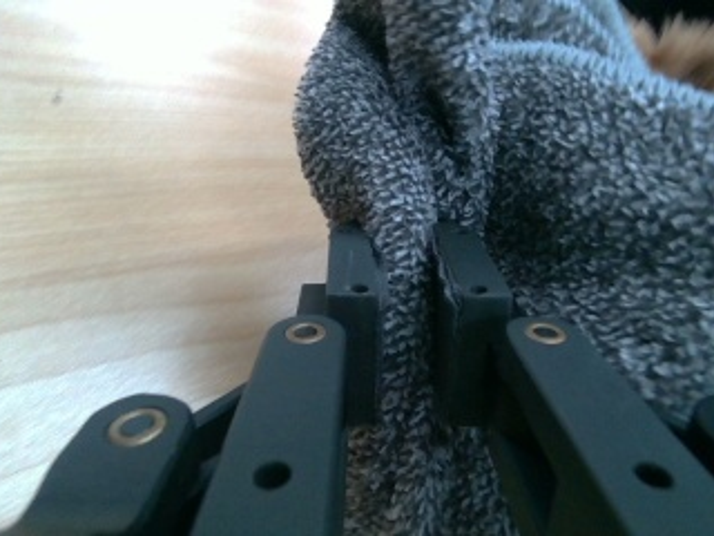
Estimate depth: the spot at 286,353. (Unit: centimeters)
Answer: 7 centimetres
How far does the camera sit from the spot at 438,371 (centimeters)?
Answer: 9 centimetres
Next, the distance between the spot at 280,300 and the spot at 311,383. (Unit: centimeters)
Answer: 9 centimetres
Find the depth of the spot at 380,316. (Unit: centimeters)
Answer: 9 centimetres
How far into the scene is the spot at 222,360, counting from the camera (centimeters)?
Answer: 14 centimetres
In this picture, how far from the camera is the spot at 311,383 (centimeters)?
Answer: 7 centimetres
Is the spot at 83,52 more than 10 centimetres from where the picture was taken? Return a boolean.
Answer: true
